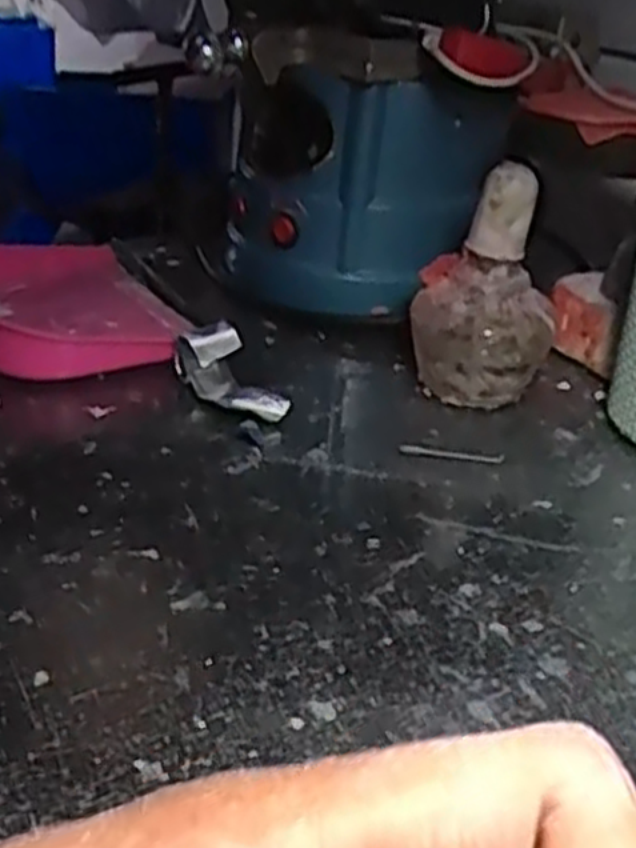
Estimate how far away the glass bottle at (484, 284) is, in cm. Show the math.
Edge pixels: (493, 167), (518, 399)
True span ≈ 12.0 cm
Span in the image = √((518 - 493)² + (399 - 167)²) = 233 px
Focal length ≈ 980 px
Distance from the camera = focal length × true span / span in the image = 980 × 12.0 / 233 = 50.5 cm
